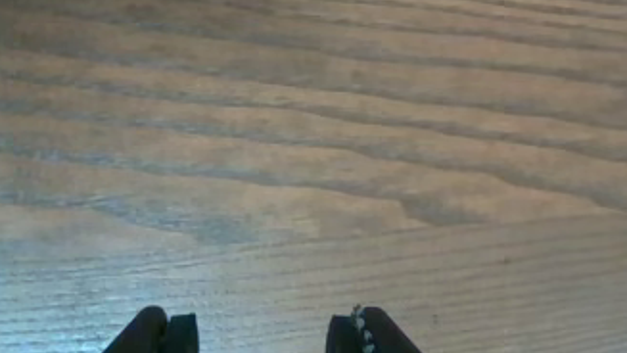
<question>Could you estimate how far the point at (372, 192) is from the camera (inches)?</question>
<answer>9.3 in</answer>
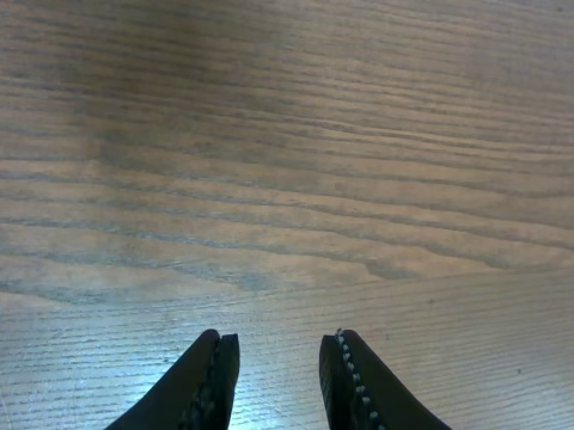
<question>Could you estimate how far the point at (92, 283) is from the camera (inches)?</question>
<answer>7.4 in</answer>
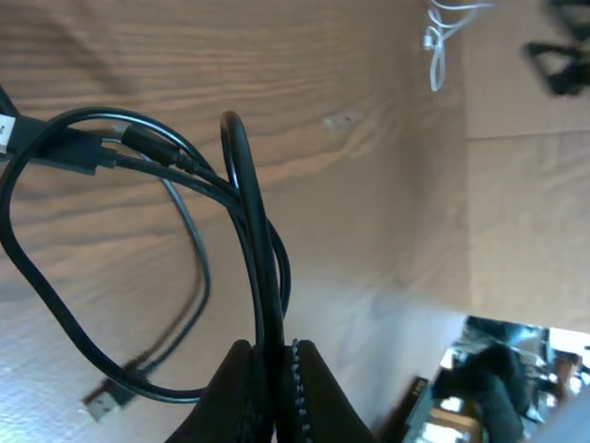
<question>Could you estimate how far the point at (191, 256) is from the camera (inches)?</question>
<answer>10.6 in</answer>
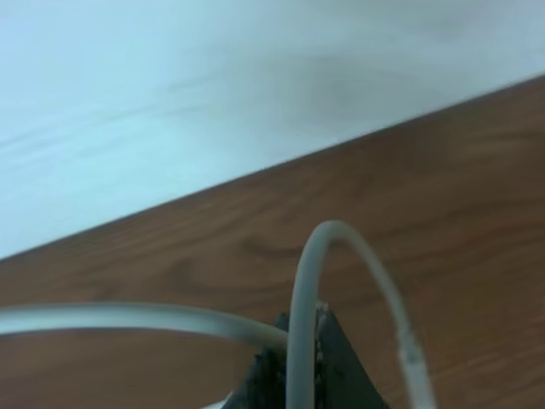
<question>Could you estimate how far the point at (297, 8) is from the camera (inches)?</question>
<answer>10.9 in</answer>
